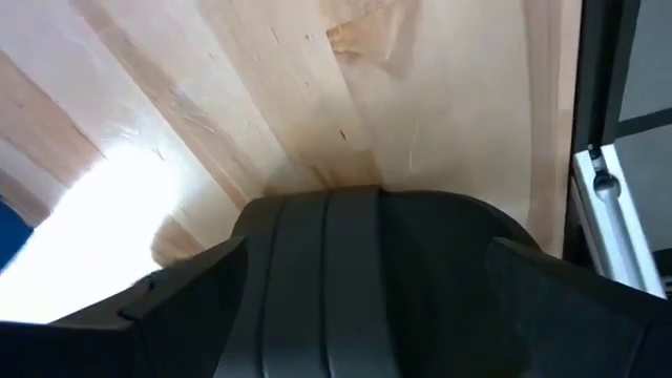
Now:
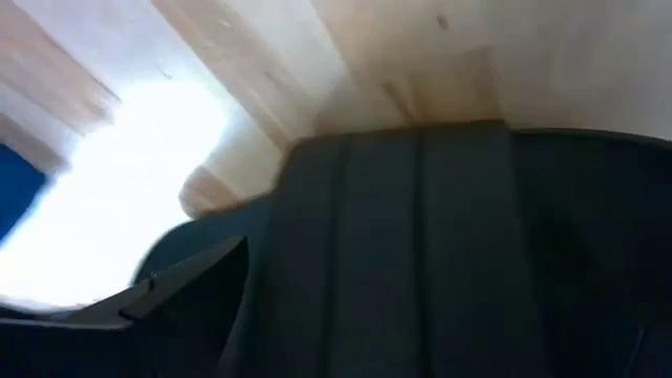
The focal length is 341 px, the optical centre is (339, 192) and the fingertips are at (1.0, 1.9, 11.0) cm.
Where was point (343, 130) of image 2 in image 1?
[281, 192]
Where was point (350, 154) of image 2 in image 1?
[284, 210]
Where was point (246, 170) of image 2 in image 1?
[211, 225]
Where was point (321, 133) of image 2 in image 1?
[266, 195]
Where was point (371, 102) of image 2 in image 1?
[301, 176]
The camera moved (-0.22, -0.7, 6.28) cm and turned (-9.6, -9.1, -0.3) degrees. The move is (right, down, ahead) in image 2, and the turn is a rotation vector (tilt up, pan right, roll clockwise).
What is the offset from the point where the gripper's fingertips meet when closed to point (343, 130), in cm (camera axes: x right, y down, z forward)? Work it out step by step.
Same point in image 1: (281, 192)
Lens distortion: small
Without the rotation = (281, 192) rotated by (9.6, 9.1, 0.3) degrees = (336, 134)
Parallax in x = 336 − 343 = -7 px, too small to triangulate
Depth ≈ 14.0 cm
Right of the camera = (x − centre x) × depth / focal length = (343 − 339) × 14.0 / 341 = 0.2 cm
Down from the camera = (y − centre y) × depth / focal length = (130 − 192) × 14.0 / 341 = -2.5 cm
Offset = (right, down, depth) − fingertips = (0.2, -2.5, 14.0) − (1.0, 1.9, 11.0) = (-0.8, -4.4, 3.0) cm
Would the fingertips close on that exact spot? no
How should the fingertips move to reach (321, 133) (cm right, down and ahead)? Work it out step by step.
Same point in image 1: (266, 195)
Lens distortion: small
Without the rotation = (266, 195) rotated by (9.6, 9.1, 0.3) degrees = (321, 138)
Parallax in y = 138 − 133 = 5 px, too small to triangulate
Depth ≈ 14.3 cm
Right of the camera = (x − centre x) × depth / focal length = (321 − 339) × 14.3 / 341 = -0.8 cm
Down from the camera = (y − centre y) × depth / focal length = (133 − 192) × 14.3 / 341 = -2.5 cm
Offset = (right, down, depth) − fingertips = (-0.8, -2.5, 14.3) − (1.0, 1.9, 11.0) = (-1.8, -4.4, 3.3) cm
Would the fingertips close on that exact spot? no
